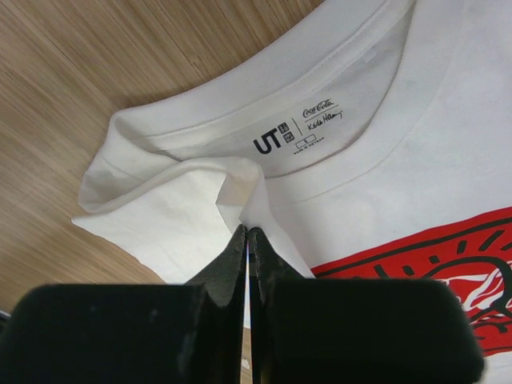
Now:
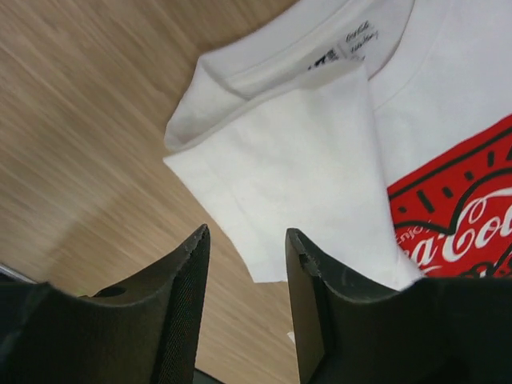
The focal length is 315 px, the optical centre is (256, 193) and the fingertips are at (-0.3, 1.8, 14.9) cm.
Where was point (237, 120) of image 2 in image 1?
[158, 188]
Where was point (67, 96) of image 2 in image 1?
out of view
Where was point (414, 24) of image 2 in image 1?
[388, 108]
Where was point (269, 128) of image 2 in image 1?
[202, 194]
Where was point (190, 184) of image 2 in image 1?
[114, 240]
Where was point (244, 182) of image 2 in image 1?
[176, 241]
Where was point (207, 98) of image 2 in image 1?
[125, 157]
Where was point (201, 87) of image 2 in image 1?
[116, 147]
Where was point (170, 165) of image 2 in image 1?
[82, 226]
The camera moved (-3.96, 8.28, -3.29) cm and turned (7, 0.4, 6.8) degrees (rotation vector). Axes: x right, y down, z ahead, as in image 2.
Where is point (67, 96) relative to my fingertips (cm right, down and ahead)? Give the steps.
Match in image 1: out of view, so can't triangulate
Depth by eye: about 21.8 cm
Right of the camera: about -13.3 cm
Down from the camera: about -6.8 cm
Offset = (right, down, depth) - fingertips = (-13.3, -6.8, 21.8) - (-0.3, 1.8, 14.9) = (-13.0, -8.6, 6.9) cm
Would closing now pinch that exact spot? no
